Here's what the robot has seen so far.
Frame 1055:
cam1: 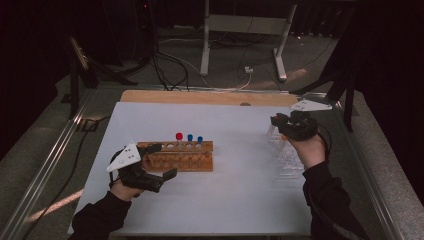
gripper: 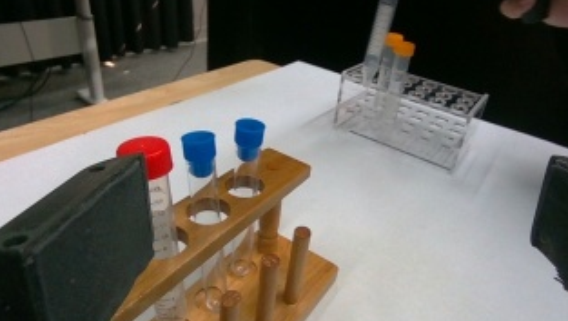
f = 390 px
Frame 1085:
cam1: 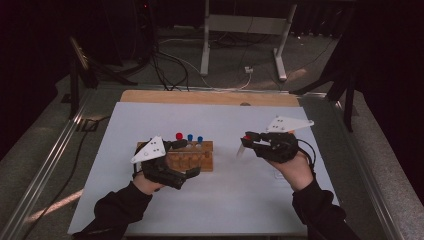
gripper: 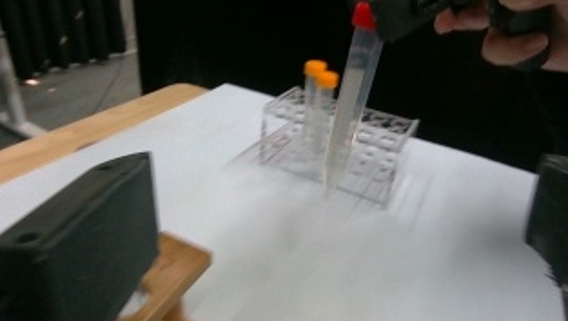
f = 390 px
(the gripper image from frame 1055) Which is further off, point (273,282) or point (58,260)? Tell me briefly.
It's point (273,282).
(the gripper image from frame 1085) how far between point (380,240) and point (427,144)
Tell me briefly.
Just about 23.5 centimeters.
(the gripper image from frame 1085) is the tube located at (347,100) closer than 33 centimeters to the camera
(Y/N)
Y
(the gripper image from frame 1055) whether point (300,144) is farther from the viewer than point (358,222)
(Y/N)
Y
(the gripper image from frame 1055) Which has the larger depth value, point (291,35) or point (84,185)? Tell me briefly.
My answer is point (291,35).
